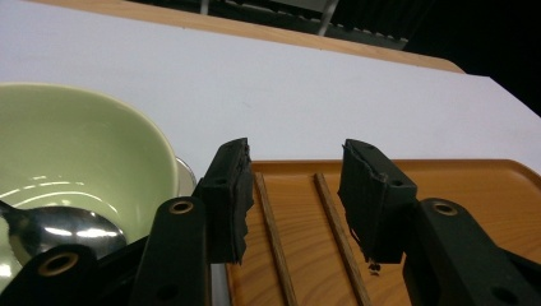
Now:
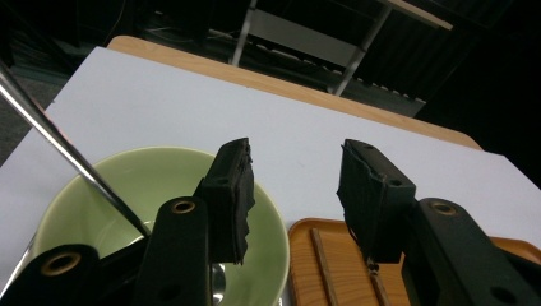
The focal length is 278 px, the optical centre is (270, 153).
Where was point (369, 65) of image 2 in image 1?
[347, 9]
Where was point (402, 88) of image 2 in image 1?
[385, 29]
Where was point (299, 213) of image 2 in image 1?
hidden
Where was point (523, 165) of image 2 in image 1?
[512, 90]
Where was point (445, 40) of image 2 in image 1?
out of view
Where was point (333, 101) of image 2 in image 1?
[294, 37]
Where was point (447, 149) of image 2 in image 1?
[425, 75]
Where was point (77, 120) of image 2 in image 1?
out of view
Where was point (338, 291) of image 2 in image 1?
[287, 240]
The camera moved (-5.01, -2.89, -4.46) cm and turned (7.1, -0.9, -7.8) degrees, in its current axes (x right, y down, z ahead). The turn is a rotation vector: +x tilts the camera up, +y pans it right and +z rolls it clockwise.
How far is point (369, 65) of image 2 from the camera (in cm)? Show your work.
Match in image 1: (347, 9)
Lens distortion: small
Corrected for the turn = (347, 9) rotated by (-7.1, 0.9, 7.8) degrees = (363, 61)
Disparity in x = 363 − 369 = -6 px, too small to triangulate
Estimated depth ≈ 225.7 cm
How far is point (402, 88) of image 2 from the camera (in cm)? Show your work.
Match in image 1: (385, 29)
Lens distortion: small
Corrected for the turn = (385, 29) rotated by (-7.1, 0.9, 7.8) degrees = (398, 84)
Disparity in x = 398 − 402 = -4 px, too small to triangulate
Estimated depth ≈ 242.1 cm
